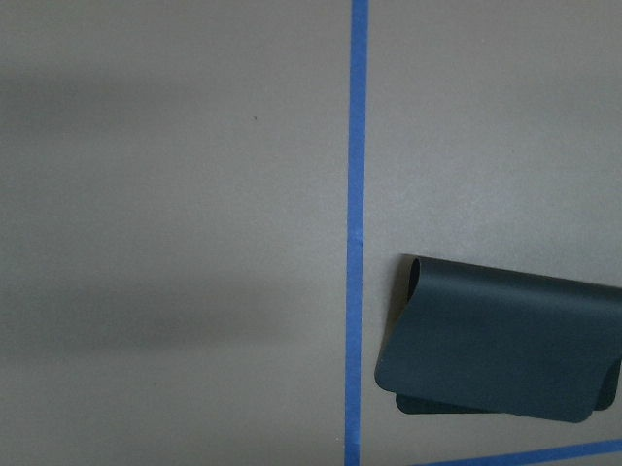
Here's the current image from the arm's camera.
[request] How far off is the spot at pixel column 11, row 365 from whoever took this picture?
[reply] About 25.0 cm.
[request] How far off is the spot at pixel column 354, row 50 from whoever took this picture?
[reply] About 26.3 cm.
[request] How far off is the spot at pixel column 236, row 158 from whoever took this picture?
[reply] About 25.8 cm.
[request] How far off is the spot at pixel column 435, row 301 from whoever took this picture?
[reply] About 27.2 cm.
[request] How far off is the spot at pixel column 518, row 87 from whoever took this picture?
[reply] About 28.3 cm.
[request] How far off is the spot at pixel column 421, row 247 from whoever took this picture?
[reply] About 28.4 cm.
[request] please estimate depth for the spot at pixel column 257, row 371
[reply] About 27.5 cm.
